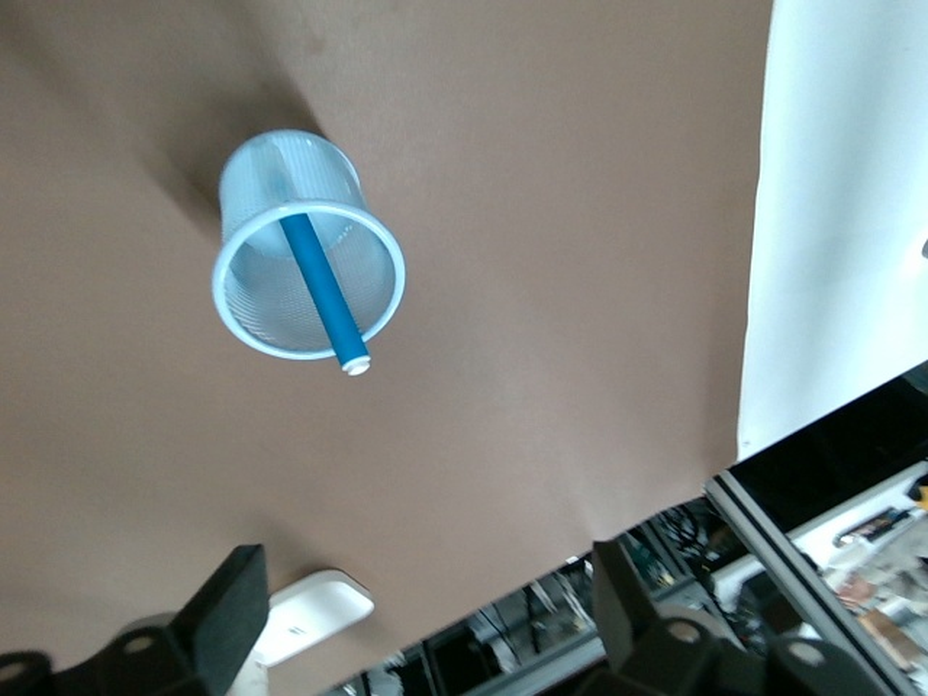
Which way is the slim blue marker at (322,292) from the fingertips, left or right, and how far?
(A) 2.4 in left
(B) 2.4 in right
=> A
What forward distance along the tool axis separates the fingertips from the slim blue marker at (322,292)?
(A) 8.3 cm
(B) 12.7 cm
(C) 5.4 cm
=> B
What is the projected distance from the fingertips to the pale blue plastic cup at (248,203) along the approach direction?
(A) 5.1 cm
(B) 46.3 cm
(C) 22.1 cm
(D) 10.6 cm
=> D
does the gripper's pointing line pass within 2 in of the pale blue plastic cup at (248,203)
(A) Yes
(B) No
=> B
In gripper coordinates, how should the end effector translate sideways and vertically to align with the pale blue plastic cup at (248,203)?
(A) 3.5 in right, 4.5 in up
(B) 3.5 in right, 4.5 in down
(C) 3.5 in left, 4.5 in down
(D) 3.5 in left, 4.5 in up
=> D
